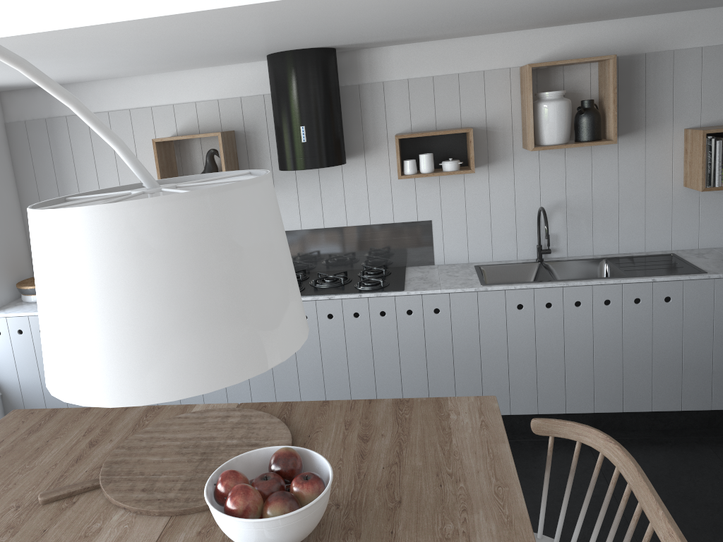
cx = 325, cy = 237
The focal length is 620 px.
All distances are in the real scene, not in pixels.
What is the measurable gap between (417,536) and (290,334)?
32.0 inches

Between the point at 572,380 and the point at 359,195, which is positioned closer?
the point at 572,380

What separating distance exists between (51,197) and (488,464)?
11.8 ft

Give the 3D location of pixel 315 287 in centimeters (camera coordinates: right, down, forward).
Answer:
(-6, 30, 379)

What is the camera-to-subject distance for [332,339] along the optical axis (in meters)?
3.66

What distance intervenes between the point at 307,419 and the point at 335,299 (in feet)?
4.85

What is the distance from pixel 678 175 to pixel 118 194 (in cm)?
367

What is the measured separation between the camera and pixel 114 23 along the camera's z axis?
2.14 metres

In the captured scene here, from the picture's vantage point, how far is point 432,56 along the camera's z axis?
381 cm

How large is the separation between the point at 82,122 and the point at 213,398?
204 centimetres

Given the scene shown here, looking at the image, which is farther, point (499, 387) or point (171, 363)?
point (499, 387)

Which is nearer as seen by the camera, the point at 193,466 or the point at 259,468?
the point at 259,468

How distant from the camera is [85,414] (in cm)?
237

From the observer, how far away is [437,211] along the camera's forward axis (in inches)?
157

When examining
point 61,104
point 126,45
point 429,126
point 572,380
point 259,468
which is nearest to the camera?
point 259,468

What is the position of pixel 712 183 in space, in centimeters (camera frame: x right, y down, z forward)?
(218, -30, 352)

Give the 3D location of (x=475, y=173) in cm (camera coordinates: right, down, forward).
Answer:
(94, -40, 390)

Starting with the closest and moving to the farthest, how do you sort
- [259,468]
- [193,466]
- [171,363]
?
[171,363]
[259,468]
[193,466]

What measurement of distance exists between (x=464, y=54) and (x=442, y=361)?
1840 millimetres

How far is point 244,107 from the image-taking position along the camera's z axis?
13.2 feet

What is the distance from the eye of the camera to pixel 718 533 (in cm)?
266

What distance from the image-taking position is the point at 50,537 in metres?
1.65

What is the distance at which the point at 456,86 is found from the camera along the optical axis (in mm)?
3813
